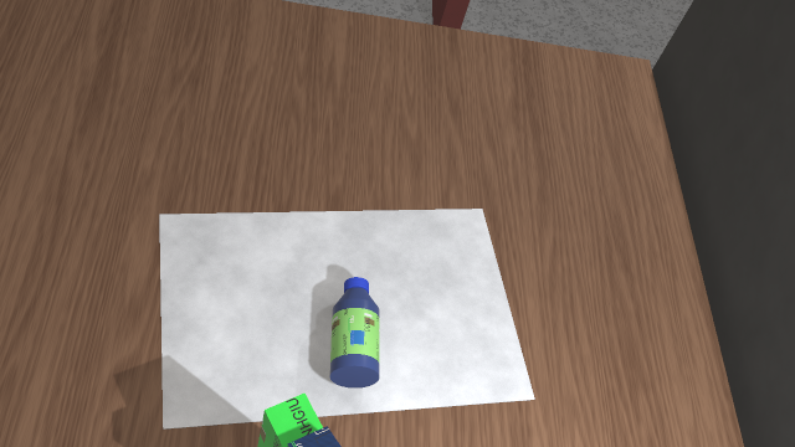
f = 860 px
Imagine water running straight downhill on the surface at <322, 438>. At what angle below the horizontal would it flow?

approximately 17 degrees

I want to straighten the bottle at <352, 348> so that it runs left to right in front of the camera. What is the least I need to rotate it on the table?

approximately 89 degrees

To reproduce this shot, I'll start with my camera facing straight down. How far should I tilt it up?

approximately 38 degrees

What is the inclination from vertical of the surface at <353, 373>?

approximately 0 degrees

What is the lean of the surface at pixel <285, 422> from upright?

approximately 90 degrees

